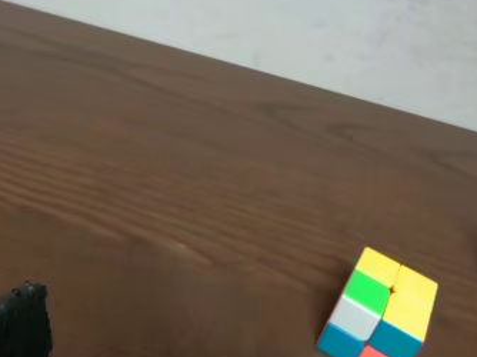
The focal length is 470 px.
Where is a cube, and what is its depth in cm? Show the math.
Pixel: (373, 334)
Edges: (339, 298), (423, 340)
Span in the image = √((423 − 339)² + (340 − 298)²) = 94 px
Physical span ≈ 4.9 cm
Depth = focal length × physical span ÷ span in the image = 470 × 4.9 ÷ 94 = 24.5 cm
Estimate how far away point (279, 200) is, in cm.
40.1
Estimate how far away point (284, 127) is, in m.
0.512
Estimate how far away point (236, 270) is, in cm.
32.4
